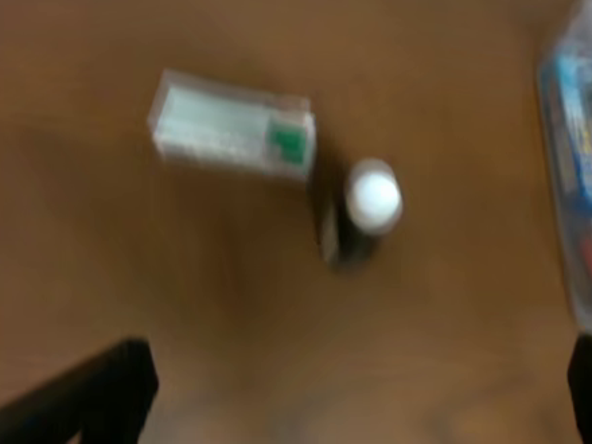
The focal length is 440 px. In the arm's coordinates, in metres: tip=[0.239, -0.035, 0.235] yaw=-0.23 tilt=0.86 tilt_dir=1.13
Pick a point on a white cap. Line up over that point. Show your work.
White cap: pixel (373, 199)
Spot straight below the gripper: (268, 370)
Error right in the picture: about 0.047 m
Error up in the picture: about 0.096 m
Picture right, in the arm's axes = (cos(yaw), sin(yaw)) = (cos(-0.23), sin(-0.23)) = (0.974, -0.228)
Picture up, in the arm's axes = (-sin(yaw), cos(yaw)) = (0.228, 0.974)
Move = error right * picture right + error up * picture up = 0.047 * (0.974, -0.228) + 0.096 * (0.228, 0.974) = (0.068, 0.083) m
Goal = tip + move = (0.239, -0.035) + (0.068, 0.083) = (0.307, 0.048) m
Length of the move = sqrt(0.068^2 + 0.083^2) = 0.107 m
Already lined up (within 0.02 m)? 0.107 >= 0.02, so no
